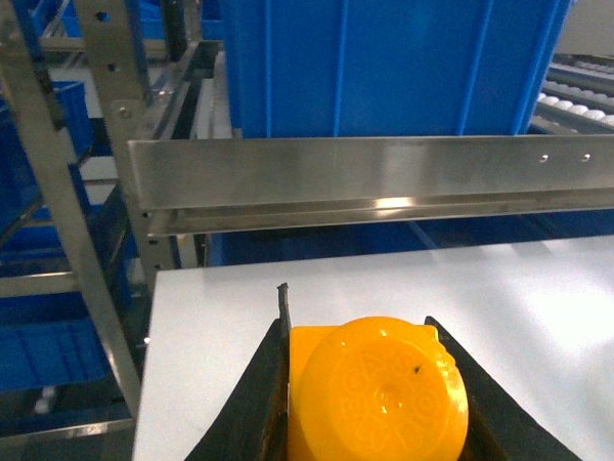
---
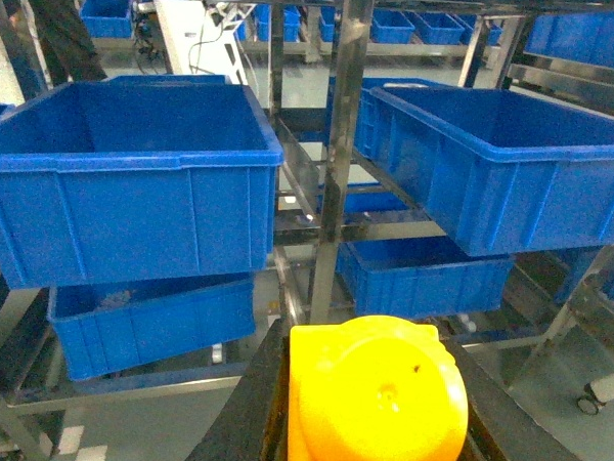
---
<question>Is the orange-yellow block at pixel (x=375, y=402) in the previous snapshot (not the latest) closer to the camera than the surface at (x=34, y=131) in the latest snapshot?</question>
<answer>yes</answer>
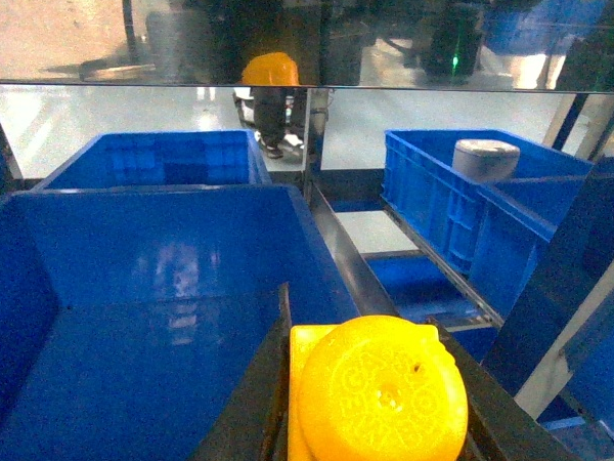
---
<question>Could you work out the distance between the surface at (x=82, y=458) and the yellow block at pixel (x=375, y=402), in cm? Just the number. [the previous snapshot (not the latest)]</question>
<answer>123.8</answer>
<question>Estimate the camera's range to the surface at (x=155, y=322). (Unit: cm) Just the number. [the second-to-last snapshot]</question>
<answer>90.1</answer>
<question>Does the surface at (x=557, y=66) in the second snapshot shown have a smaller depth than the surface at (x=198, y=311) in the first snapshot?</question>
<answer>no</answer>
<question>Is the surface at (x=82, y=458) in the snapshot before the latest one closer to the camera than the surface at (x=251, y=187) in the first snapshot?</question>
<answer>no</answer>
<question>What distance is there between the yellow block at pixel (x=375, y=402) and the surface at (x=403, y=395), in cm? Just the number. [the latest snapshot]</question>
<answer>0.5</answer>
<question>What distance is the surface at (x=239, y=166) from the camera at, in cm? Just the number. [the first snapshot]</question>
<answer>40.2</answer>
